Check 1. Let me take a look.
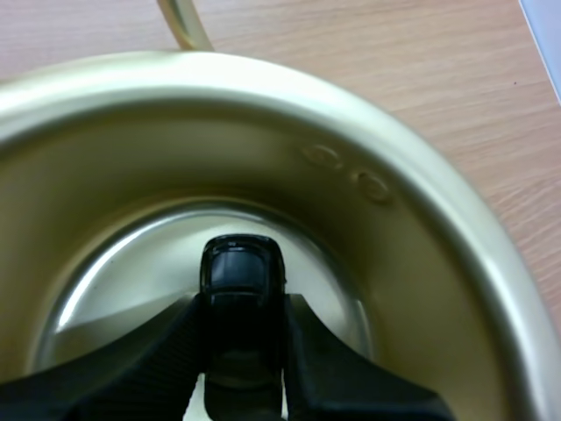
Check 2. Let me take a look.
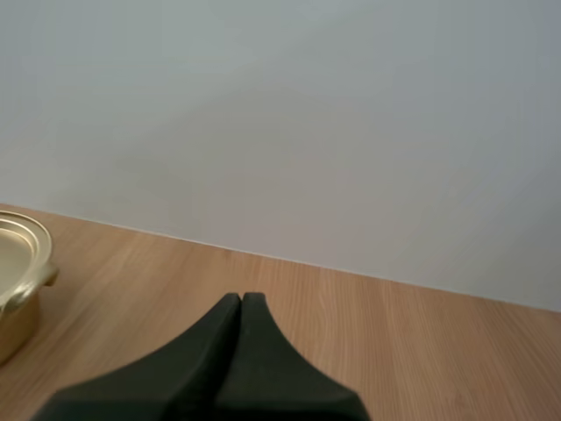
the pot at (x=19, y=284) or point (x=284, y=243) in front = the pot at (x=19, y=284)
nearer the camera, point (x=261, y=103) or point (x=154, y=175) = point (x=261, y=103)
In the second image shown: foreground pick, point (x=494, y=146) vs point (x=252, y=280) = point (x=494, y=146)
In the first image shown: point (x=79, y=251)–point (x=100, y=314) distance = 0.9 in
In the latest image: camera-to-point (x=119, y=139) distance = 16.5 in
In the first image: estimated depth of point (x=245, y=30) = 5.6 in
